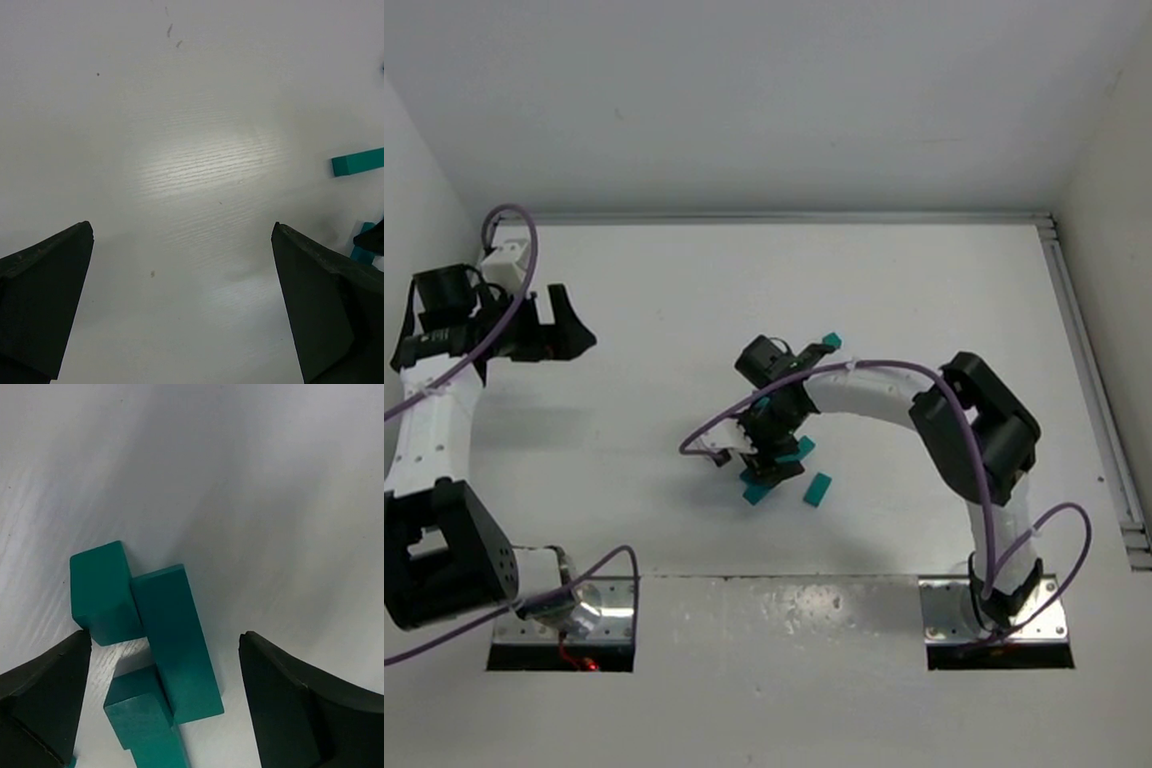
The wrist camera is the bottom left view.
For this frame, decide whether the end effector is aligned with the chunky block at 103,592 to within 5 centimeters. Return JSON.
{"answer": true}
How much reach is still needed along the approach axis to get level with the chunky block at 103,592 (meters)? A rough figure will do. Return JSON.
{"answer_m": 0.01}
